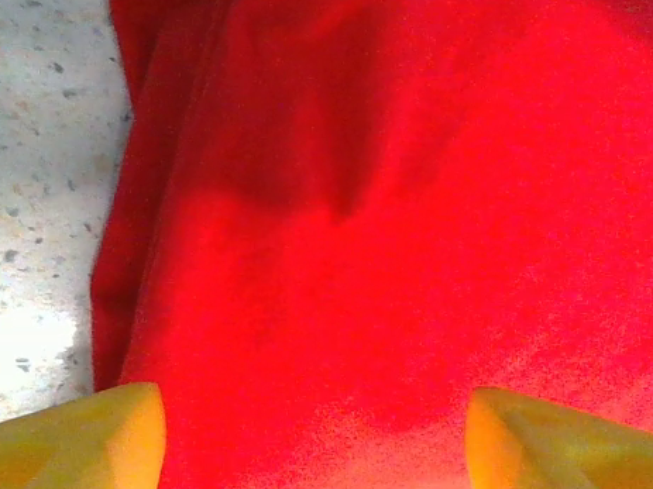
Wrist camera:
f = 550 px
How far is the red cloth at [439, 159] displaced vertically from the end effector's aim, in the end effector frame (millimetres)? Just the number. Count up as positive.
24

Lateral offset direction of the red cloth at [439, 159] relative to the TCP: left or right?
right

